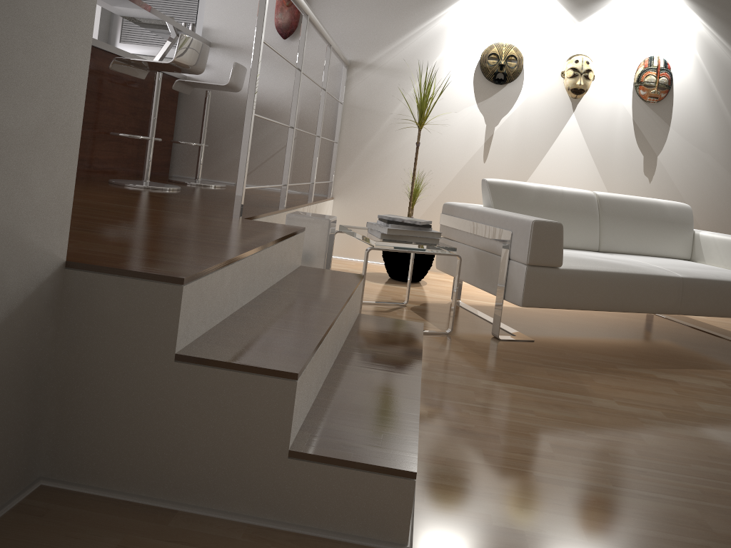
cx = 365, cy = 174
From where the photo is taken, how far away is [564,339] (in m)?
3.05

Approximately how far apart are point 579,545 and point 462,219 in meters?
2.10

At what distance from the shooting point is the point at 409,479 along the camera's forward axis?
119 cm

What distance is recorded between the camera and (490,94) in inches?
182

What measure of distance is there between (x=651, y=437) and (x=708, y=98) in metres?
3.28

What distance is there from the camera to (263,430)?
122 cm

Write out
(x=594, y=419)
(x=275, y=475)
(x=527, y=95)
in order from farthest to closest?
(x=527, y=95), (x=594, y=419), (x=275, y=475)

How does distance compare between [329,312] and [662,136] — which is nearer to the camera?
[329,312]

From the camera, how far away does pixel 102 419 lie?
1.25 meters

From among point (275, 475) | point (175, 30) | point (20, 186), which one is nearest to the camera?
point (20, 186)

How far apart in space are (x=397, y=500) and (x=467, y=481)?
369 millimetres

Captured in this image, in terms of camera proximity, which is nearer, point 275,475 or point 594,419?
point 275,475

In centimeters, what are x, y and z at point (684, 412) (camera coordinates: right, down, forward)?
(112, 83, 219)

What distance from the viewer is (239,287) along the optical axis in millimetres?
1629

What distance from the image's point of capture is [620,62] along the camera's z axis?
14.8 ft

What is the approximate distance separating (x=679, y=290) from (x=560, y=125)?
181cm

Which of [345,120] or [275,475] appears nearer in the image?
[275,475]

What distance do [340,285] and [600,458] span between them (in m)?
0.93

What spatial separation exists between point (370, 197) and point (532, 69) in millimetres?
1526

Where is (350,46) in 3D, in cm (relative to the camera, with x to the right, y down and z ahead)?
(-11, -97, 473)

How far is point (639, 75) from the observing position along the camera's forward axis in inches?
176

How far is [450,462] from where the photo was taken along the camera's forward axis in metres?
1.58

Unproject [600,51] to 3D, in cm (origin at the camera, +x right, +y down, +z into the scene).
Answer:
(170, -89, 454)
